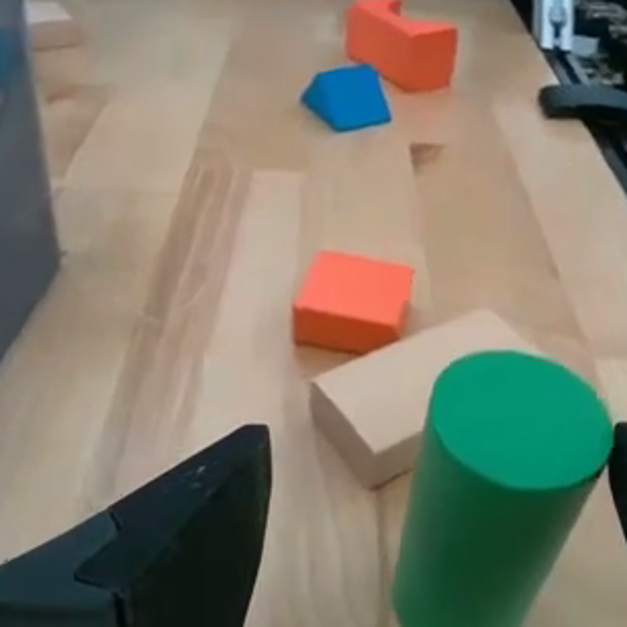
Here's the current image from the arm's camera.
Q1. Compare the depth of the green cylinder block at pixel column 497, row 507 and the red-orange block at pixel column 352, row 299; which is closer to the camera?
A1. green cylinder block

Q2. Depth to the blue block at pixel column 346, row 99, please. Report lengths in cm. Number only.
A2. 30.2

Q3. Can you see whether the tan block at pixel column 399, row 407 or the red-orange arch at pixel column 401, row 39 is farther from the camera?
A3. red-orange arch

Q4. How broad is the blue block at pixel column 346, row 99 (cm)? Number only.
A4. 3.6

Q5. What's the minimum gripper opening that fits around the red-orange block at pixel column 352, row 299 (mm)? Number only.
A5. 31

